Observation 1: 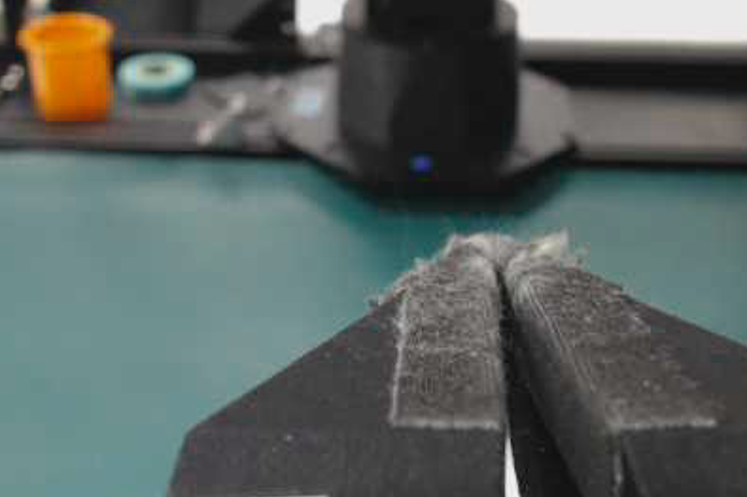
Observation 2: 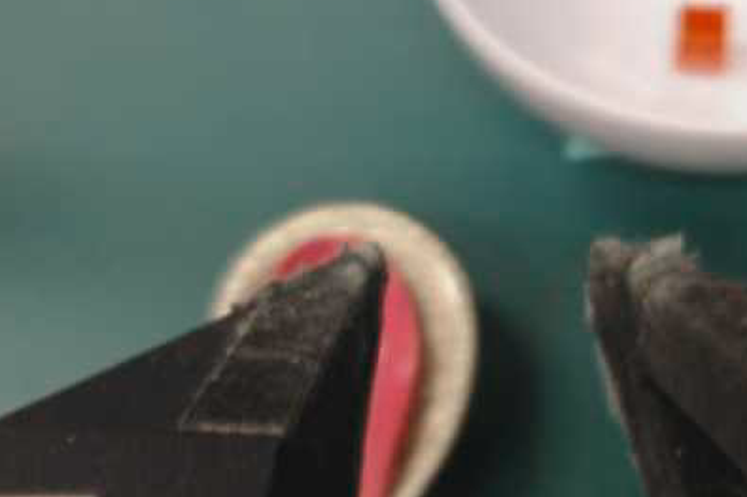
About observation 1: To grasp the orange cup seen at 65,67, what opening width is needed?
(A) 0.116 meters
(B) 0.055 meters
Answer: B
